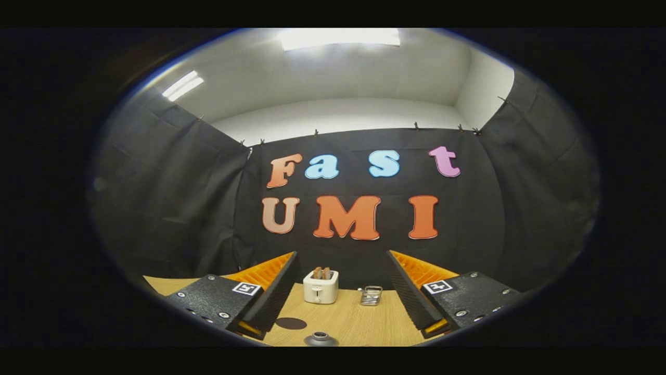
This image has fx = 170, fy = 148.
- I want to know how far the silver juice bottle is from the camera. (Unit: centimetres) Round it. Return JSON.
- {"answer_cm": null}
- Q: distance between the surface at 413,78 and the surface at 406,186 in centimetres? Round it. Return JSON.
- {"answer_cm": 182}
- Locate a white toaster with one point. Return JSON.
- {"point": [320, 287]}
